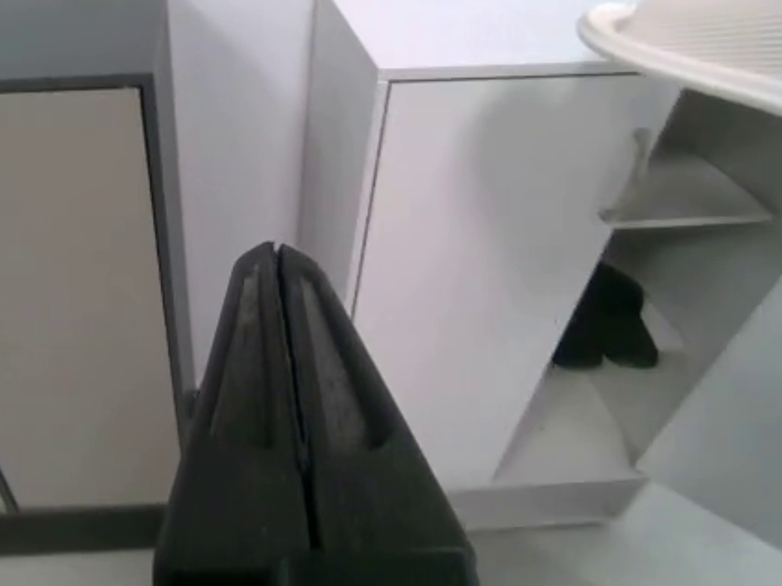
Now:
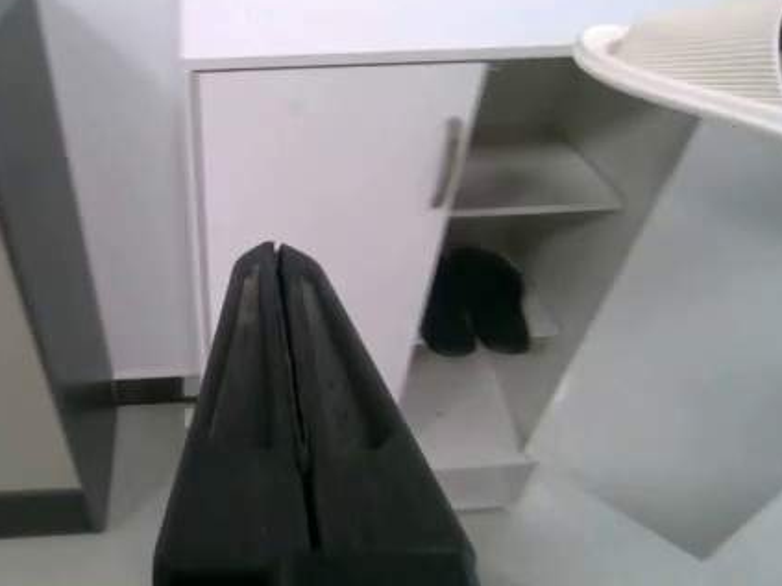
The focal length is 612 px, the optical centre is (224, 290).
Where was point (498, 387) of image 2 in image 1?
[601, 401]
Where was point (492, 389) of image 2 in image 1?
[596, 403]
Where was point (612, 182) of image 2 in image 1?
[761, 192]
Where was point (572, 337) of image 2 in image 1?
[704, 351]
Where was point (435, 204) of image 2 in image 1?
[605, 216]
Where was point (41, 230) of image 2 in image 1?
[175, 241]
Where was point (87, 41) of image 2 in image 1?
[214, 46]
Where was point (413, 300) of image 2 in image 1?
[559, 314]
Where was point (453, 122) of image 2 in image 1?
[640, 135]
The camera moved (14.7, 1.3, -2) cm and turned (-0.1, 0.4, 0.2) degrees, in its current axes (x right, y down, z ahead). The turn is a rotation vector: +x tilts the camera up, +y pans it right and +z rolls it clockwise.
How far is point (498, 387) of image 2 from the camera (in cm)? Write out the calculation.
Same point in image 1: (601, 401)
Lens distortion: small
With the camera's turn undone = (601, 401) rotated by (0.1, -0.4, -0.2) degrees = (595, 398)
Shift in x = 595 - 498 = 97 px
Pixels from centre = 595 - 224 = 371 px
Depth = (focal length * move right - pixels from centre * move ahead) / shift = (612 * 14.7 - 371 * (-2)) / 97 = (8996.4 - (-742)) / 97 = 9738.4 / 97 = 100.4 cm
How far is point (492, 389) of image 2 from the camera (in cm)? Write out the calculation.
Same point in image 1: (596, 403)
Lens distortion: small
With the camera's turn undone = (596, 403) rotated by (0.1, -0.4, -0.2) degrees = (590, 400)
Shift in x = 590 - 492 = 98 px
Pixels from centre = 590 - 224 = 366 px
Depth = (focal length * move right - pixels from centre * move ahead) / shift = (612 * 14.7 - 366 * (-2)) / 98 = (8996.4 - (-732)) / 98 = 9728.4 / 98 = 99.3 cm
